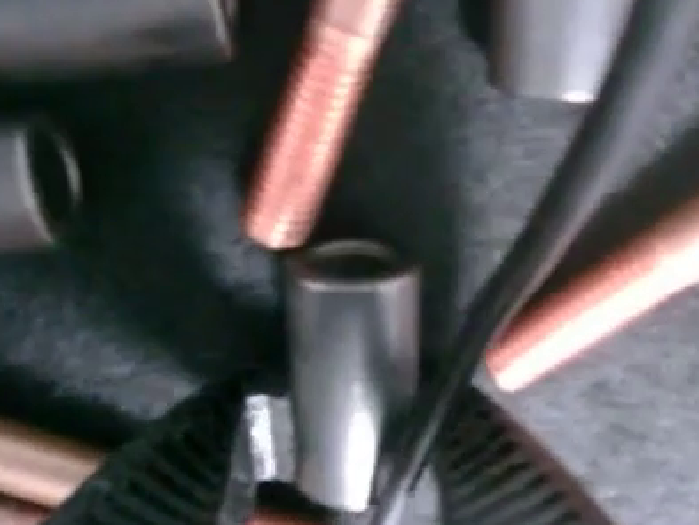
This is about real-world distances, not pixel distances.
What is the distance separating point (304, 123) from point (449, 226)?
29mm

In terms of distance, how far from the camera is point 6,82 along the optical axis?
0.392ft

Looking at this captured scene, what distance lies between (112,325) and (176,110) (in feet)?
0.12

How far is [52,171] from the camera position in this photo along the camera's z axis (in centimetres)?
11.8

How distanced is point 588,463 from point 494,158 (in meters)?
0.06

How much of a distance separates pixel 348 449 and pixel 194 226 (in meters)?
0.04

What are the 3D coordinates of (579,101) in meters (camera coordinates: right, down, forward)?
(0.034, -0.024, 0.121)

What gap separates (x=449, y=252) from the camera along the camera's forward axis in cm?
13.0

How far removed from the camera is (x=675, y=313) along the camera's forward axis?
0.13m

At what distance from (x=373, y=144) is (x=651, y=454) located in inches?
2.93

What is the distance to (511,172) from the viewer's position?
125mm

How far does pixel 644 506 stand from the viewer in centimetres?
14.8

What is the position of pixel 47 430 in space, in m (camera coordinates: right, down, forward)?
(-0.053, 0.029, 0.141)

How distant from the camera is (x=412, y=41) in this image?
0.387 ft

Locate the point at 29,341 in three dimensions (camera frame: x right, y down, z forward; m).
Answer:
(-0.053, 0.013, 0.134)

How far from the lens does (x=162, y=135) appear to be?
122mm

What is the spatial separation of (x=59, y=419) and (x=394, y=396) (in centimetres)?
6.3

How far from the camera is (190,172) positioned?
12.4 centimetres
